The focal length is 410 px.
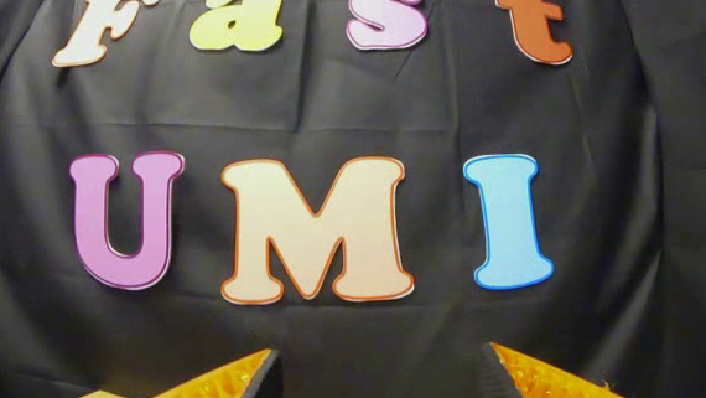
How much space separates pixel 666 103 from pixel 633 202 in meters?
0.330

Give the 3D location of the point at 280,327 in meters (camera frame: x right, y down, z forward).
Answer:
(-0.139, 0.276, 0.705)

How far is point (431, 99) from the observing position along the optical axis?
0.777 m

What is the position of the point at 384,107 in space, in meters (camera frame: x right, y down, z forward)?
(0.062, -0.208, 0.771)

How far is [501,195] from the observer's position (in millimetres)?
743

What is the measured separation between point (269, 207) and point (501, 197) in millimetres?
449

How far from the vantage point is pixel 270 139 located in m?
0.752

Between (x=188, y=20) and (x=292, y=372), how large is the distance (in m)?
0.899

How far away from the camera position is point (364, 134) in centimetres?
76.0

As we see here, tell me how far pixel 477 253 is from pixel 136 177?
0.705 metres

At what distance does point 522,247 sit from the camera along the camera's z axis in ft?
2.395

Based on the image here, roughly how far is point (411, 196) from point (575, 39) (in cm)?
66.3

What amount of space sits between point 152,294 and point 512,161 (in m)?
0.790

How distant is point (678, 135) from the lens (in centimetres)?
75.2

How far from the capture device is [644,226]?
0.783m

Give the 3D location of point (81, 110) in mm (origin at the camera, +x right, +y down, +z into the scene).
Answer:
(-639, -216, 742)

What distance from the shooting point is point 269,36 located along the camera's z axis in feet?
2.569

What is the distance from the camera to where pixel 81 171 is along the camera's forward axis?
0.719 metres
